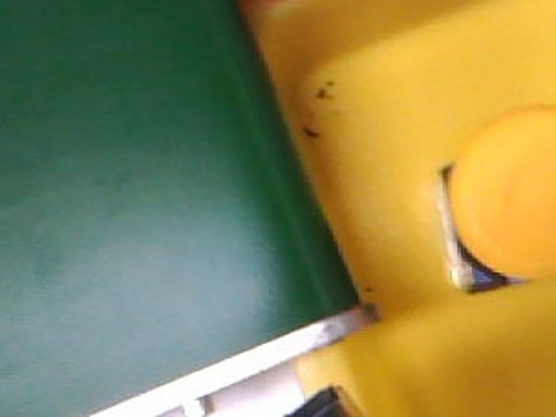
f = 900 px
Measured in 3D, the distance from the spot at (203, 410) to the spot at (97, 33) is 9.1 centimeters.
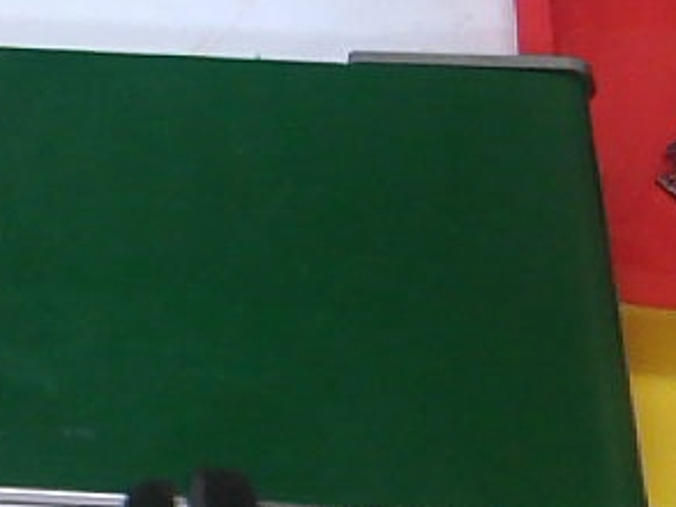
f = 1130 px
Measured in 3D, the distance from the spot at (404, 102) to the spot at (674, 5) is 17.6 centimeters.
